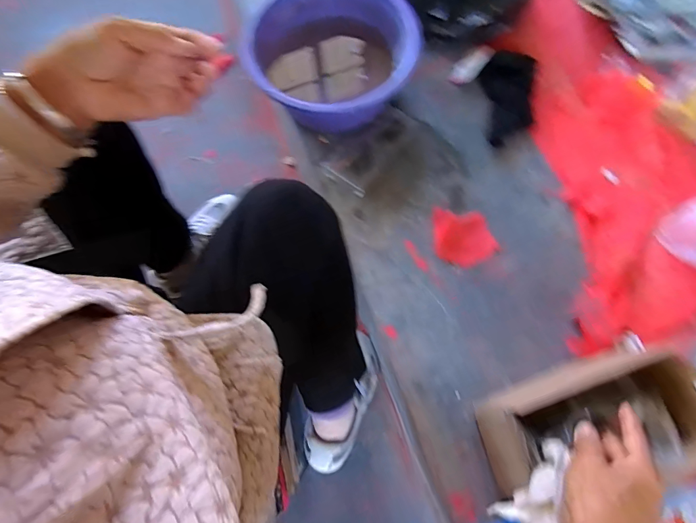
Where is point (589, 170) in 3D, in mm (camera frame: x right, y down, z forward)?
(422, -159, 656)

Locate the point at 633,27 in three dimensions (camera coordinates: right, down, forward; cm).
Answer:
(56.5, -46.2, 74.4)

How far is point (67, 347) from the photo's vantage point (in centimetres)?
19.7

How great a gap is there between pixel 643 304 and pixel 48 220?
2.523ft

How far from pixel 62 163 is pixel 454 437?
0.561 metres

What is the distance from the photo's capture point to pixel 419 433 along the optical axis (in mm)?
551

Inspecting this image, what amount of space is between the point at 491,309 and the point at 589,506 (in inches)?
13.54

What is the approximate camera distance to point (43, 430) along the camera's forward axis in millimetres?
165

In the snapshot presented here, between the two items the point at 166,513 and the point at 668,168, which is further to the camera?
the point at 668,168

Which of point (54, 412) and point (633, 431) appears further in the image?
point (633, 431)

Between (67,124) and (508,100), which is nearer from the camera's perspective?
(67,124)

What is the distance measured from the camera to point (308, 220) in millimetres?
430

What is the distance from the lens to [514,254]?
0.615 meters

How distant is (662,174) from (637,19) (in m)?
0.339

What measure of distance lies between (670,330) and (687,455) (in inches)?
9.31

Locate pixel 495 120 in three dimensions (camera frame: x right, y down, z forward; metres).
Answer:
(0.274, -0.263, 0.701)

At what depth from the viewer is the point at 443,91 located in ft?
2.307

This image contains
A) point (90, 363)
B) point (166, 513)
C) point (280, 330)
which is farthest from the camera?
point (280, 330)

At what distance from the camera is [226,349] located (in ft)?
1.113

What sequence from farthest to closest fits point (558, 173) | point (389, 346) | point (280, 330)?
point (558, 173) > point (389, 346) > point (280, 330)

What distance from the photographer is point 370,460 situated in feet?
2.400

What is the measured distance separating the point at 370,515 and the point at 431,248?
0.502 metres

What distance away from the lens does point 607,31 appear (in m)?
0.754
